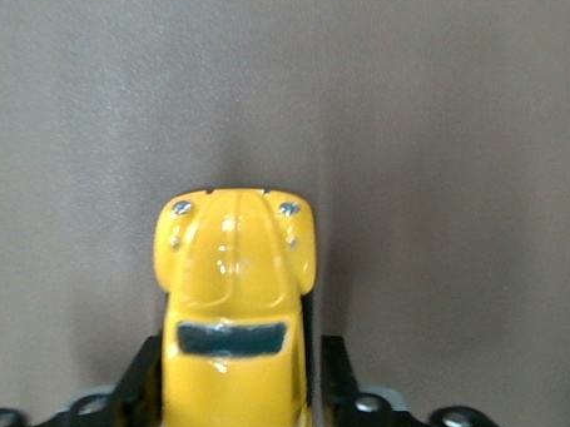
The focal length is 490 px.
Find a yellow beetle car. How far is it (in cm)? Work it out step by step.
Position in the image: (233, 247)
Edge pixels: (164, 330), (303, 330)
Size in pixels = 303 - 164 = 139 px
Physical size ≈ 3.7 cm
Depth = focal length · physical size / size in pixels = 490 · 3.7 / 139 = 13.0 cm
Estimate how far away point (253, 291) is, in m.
0.129
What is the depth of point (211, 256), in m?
0.131
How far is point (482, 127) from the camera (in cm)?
15.9
